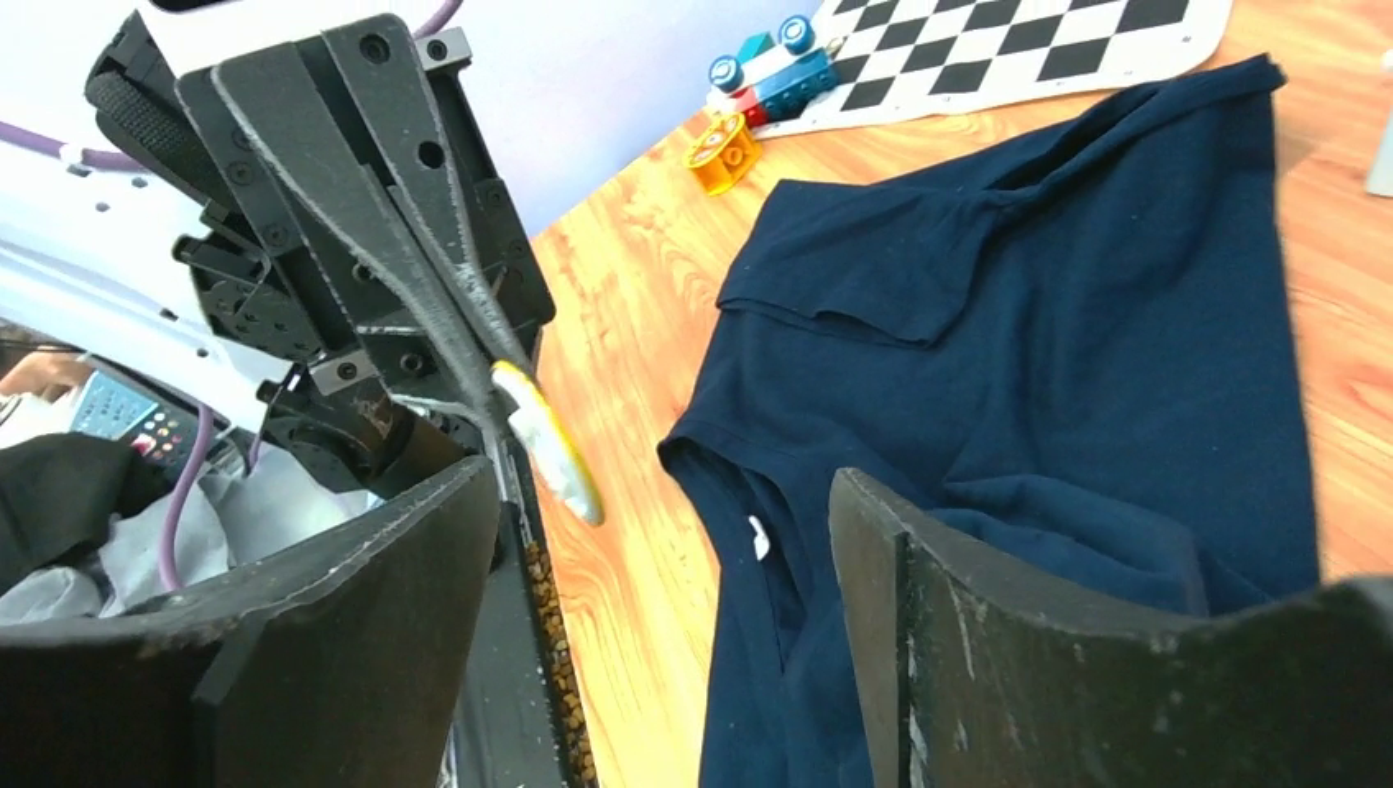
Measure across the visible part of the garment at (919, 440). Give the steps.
Physical size ≈ 28.6 cm
Endpoints: (671, 473), (1298, 391)
Size in the image = sqrt((1298 - 671)^2 + (473 - 391)^2) = 632 px
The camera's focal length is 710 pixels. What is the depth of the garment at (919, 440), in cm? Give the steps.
Depth = focal length * physical size / size in the image = 710 * 28.6 / 632 = 32.1 cm
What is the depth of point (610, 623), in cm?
38.2
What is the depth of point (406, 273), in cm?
16.9
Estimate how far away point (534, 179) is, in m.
0.727
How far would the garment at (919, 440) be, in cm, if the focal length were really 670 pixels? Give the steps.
Depth = focal length * physical size / size in the image = 670 * 28.6 / 632 = 30.3 cm
